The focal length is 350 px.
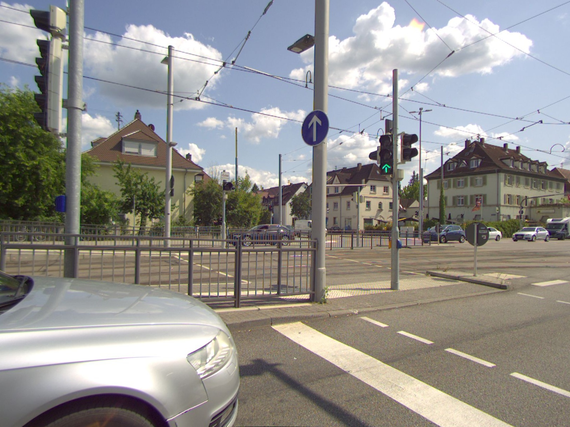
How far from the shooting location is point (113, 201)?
79.4 ft

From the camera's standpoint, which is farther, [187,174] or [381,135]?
[187,174]

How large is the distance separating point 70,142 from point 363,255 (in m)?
12.1

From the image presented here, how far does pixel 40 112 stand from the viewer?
16.5 feet

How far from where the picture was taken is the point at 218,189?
31.0m

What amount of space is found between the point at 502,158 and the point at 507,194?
20.5 ft

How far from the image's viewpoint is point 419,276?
8834 mm

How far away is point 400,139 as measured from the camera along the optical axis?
280 inches

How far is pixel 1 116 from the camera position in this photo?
22.5m

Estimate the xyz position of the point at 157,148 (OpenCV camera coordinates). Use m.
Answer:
(-11.75, -5.75, 31.95)

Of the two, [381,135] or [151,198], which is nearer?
[381,135]

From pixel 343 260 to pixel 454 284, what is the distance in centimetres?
499

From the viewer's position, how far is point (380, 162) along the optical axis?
7.33 metres

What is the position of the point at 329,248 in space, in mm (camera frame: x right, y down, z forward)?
(2174, 1659, 17191)

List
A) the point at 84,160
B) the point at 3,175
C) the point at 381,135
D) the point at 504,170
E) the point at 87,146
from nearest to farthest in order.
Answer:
the point at 381,135 < the point at 3,175 < the point at 84,160 < the point at 87,146 < the point at 504,170

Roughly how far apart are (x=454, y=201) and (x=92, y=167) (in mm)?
57151

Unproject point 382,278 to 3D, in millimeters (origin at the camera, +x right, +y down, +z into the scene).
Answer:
(2303, 1469, 8350)

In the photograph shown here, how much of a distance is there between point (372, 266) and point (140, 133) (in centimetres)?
2698

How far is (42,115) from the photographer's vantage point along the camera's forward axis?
5.10 metres

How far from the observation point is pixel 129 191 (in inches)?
1042

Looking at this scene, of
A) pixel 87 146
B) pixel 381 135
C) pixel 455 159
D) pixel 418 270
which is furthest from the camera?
pixel 455 159

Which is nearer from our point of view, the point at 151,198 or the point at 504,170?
the point at 151,198

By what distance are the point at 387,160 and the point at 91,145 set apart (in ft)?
95.1
